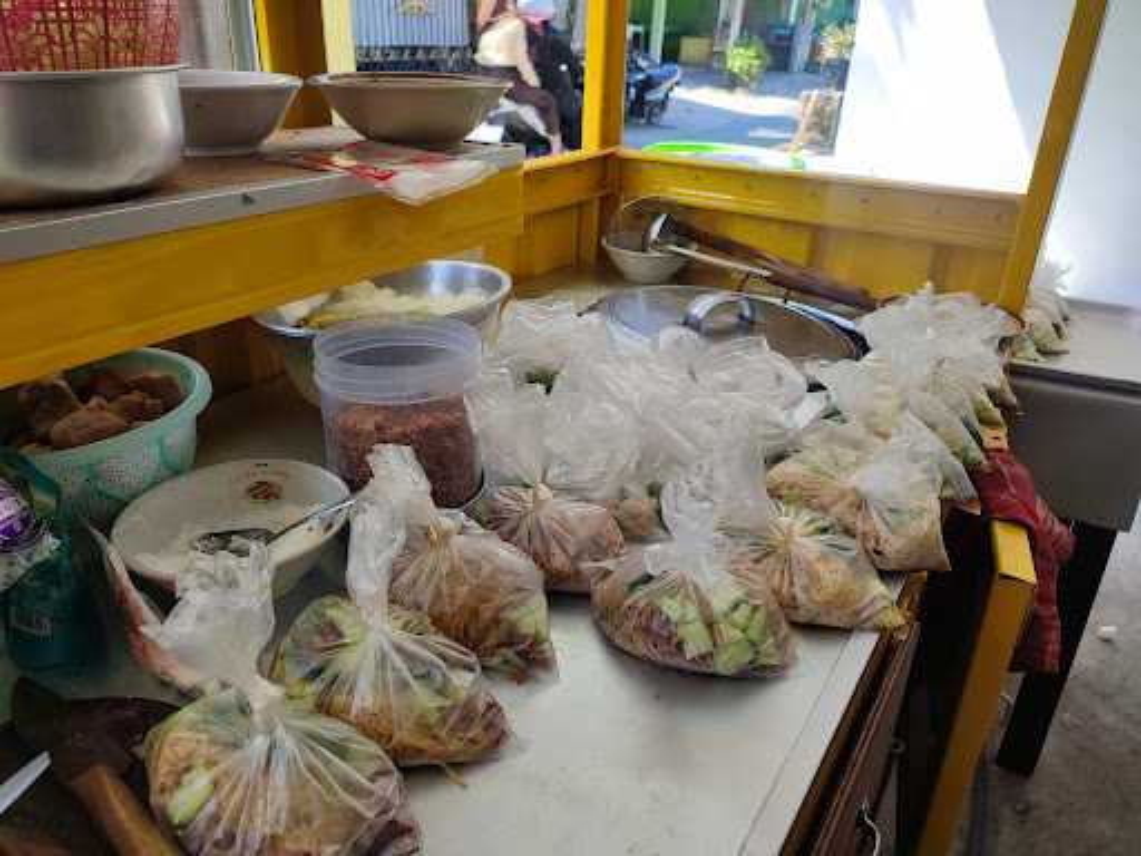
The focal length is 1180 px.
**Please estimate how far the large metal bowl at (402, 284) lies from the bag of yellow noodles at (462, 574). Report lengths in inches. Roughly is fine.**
I'd say 19 in.

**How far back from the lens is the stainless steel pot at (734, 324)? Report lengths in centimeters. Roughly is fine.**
It's about 145 cm away.

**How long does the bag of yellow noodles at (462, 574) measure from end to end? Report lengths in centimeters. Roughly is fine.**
I make the bag of yellow noodles at (462, 574) about 20 cm.

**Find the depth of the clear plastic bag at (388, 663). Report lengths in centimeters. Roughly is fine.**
It's 79 cm away.

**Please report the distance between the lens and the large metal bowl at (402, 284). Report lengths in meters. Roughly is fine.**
I'd say 1.26 m.

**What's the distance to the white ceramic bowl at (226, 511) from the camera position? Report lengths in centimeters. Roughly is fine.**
Approximately 98 cm.

